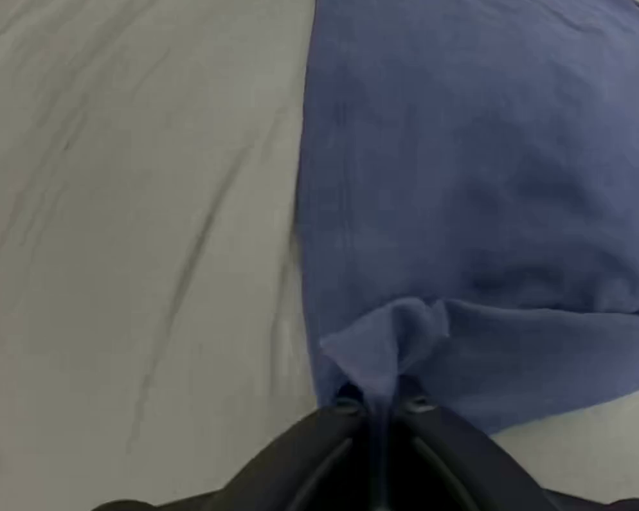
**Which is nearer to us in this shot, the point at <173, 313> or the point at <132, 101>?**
The point at <173, 313> is the nearer one.

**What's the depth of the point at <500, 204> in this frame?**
The point at <500, 204> sits about 147 millimeters away.

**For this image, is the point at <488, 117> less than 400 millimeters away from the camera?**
yes

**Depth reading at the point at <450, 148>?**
It's about 153 millimeters away.

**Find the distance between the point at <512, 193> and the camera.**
That's 148 millimeters.

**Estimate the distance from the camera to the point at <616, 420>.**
124 millimeters from the camera.

